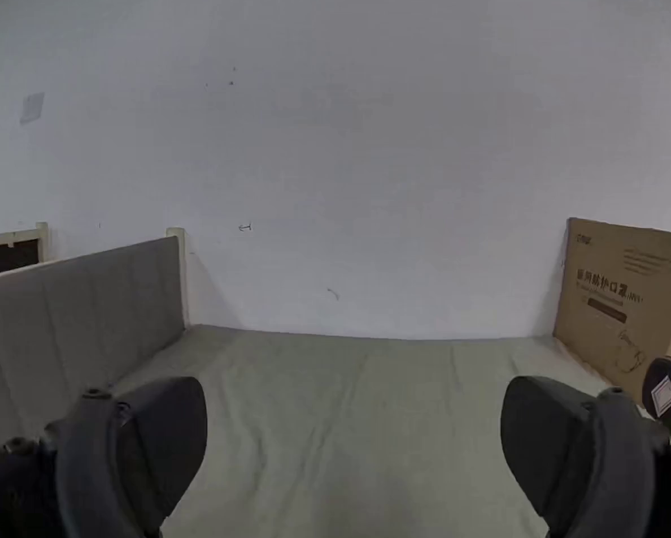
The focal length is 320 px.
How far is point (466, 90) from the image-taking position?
0.97m

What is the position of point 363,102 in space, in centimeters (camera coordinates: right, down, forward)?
(9.3, -57.5, 101.1)

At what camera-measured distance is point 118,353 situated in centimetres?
75.8

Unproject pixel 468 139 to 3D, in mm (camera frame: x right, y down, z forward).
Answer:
(471, -454, 1010)

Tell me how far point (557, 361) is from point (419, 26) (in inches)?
51.48

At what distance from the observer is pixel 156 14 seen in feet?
3.17

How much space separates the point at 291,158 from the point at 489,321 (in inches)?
37.64

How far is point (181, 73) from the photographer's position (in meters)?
1.02

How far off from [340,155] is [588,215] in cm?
101.8

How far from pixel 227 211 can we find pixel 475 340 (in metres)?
1.05

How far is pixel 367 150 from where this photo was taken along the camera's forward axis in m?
1.05

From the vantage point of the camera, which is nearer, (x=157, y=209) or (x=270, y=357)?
(x=270, y=357)

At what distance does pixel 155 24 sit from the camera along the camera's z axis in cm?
97.8

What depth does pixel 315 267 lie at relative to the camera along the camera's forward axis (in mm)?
1143

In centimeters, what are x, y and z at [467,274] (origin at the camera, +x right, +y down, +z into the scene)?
(48.3, 2.7, 111.0)

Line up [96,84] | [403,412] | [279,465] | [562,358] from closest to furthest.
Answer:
1. [279,465]
2. [403,412]
3. [562,358]
4. [96,84]

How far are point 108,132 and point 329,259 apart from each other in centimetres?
111.3

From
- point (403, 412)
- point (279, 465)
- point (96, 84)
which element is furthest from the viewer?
point (96, 84)

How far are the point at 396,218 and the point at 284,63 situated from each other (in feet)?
2.30

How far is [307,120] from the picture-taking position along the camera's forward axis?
1038 millimetres

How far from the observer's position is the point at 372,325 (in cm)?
117.1

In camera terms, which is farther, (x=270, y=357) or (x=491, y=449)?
(x=270, y=357)

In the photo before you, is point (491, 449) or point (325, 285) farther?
point (325, 285)
